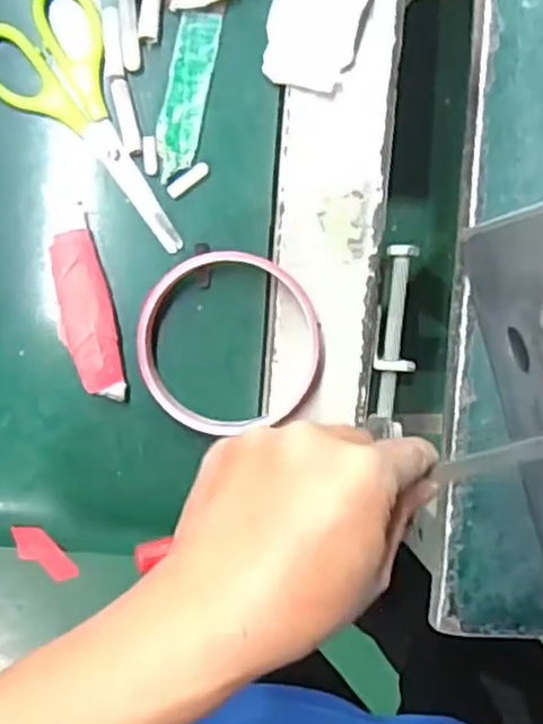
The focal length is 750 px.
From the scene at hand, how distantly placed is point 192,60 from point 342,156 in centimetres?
8.2

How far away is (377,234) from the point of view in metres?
0.36

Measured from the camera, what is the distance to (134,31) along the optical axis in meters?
0.36

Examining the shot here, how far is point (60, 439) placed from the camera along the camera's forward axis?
36.5 centimetres

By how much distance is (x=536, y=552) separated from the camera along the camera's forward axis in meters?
0.39

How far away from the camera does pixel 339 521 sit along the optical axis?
220 mm

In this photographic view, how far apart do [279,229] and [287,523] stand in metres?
0.18

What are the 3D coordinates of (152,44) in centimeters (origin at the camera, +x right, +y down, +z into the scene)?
(-5.6, -14.5, 35.7)

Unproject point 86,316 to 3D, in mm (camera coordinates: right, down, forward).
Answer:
(-88, -21, 353)

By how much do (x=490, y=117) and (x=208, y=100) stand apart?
133mm

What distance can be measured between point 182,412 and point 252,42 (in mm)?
173

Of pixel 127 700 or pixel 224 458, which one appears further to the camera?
pixel 224 458

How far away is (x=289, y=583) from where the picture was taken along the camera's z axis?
8.34 inches

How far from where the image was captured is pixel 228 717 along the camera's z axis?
41.0 cm

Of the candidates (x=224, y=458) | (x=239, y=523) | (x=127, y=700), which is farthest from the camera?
(x=224, y=458)

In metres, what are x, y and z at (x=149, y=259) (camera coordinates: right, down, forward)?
(-0.059, -0.049, 0.363)

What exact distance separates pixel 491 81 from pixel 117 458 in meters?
0.25

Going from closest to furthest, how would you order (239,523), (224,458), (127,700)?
1. (127,700)
2. (239,523)
3. (224,458)

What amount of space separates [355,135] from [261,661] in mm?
245

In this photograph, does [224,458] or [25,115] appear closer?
[224,458]

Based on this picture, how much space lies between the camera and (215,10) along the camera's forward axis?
36.0 cm

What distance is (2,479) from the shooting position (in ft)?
1.20

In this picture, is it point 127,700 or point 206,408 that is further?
point 206,408
